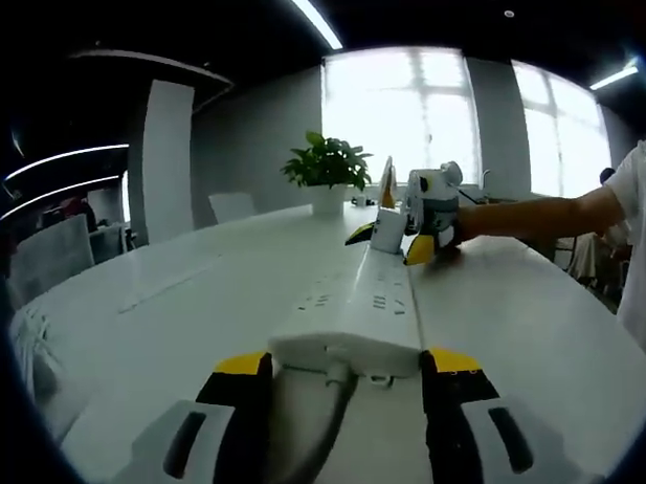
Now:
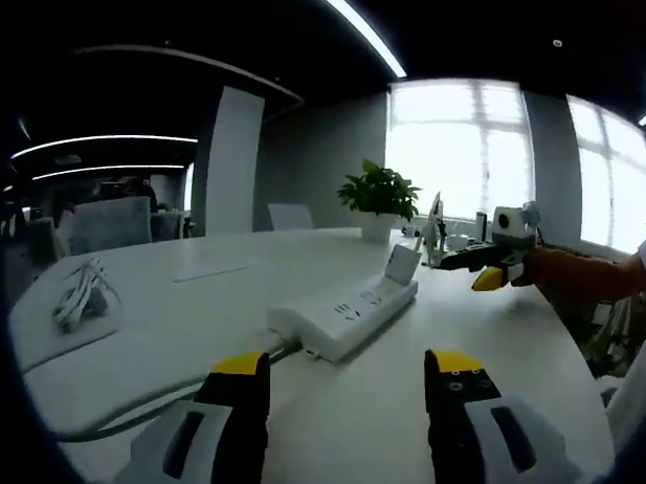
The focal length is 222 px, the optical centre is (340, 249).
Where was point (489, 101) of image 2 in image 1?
[428, 66]
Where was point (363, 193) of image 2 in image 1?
[310, 167]
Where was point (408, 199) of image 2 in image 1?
[360, 167]
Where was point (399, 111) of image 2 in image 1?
[334, 83]
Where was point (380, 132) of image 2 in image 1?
[316, 106]
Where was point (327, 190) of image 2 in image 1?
[265, 173]
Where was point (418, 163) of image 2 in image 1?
[358, 131]
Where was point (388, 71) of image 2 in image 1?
[324, 44]
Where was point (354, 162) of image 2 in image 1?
[291, 140]
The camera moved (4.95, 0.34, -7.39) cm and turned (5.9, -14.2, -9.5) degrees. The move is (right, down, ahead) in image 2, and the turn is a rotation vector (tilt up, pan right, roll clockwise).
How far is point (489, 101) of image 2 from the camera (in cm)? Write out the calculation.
Match in image 1: (428, 66)
Lens distortion: too large to triangulate
Depth by eye ≈ 171.7 cm
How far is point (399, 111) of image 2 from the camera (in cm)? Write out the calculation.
Match in image 1: (334, 83)
Lens distortion: too large to triangulate
Depth by eye ≈ 235.1 cm
